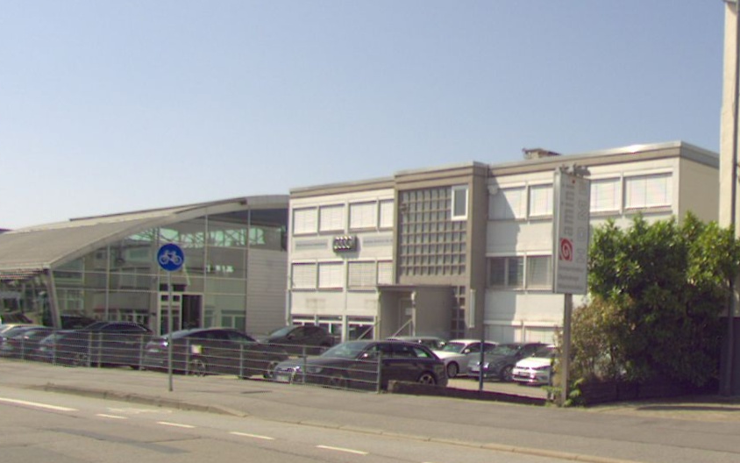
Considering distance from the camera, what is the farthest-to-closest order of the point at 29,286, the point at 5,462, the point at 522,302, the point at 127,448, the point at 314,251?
the point at 29,286 > the point at 314,251 > the point at 522,302 > the point at 127,448 > the point at 5,462

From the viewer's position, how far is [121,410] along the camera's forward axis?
662 inches

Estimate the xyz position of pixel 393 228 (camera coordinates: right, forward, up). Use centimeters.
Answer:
(123, 4322, 14)

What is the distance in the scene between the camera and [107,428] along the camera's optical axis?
13.4 metres

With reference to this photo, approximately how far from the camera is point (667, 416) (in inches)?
519

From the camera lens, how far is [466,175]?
39.9 metres

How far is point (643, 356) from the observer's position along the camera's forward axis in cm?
1683

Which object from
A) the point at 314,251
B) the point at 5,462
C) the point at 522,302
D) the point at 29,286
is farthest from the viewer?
the point at 29,286

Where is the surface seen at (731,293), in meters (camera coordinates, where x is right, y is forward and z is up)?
(7.01, 16.14, -1.14)

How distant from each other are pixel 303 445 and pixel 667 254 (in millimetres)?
8230

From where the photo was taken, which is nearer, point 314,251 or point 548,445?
point 548,445

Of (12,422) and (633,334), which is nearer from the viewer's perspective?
(12,422)

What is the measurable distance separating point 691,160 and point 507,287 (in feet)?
32.9

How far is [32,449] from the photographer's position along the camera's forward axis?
35.4 feet

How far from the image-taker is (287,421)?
14.7 metres

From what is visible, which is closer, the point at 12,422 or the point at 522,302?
the point at 12,422

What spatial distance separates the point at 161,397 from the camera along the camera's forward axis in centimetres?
1841

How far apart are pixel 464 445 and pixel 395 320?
1165 inches

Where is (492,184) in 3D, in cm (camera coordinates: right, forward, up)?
(563, 3987, 208)

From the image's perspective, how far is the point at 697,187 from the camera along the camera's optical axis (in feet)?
110

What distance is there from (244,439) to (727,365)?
1009cm

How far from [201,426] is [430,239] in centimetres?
2810

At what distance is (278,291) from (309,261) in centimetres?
1135
